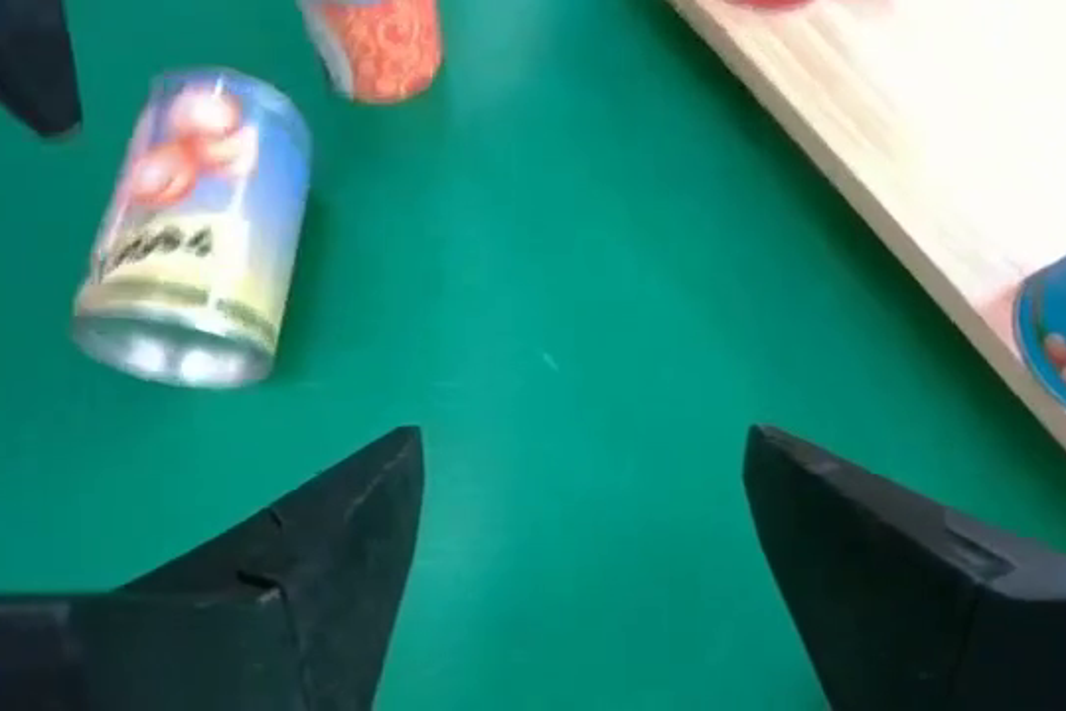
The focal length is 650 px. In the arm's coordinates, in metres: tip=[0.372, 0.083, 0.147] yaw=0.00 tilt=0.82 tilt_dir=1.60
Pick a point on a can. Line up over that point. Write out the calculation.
Can: pixel (180, 299)
Spot straight below the gripper: (575, 577)
Error right in the picture: about -0.129 m
Error up in the picture: about 0.076 m
Picture right, in the arm's axes = (cos(yaw), sin(yaw)) = (cos(0.00), sin(0.00)) = (1.000, 0.000)
Picture up, in the arm's axes = (-sin(yaw), cos(yaw)) = (0.000, 1.000)
Move = error right * picture right + error up * picture up = -0.129 * (1.000, 0.000) + 0.076 * (0.000, 1.000) = (-0.129, 0.076) m
Target = tip + move = (0.372, 0.083) + (-0.129, 0.076) = (0.243, 0.159) m
Distance to move = sqrt((-0.129)^2 + 0.076^2) = 0.150 m
Lined up already (within 0.02 m)? 0.150 >= 0.02, so no
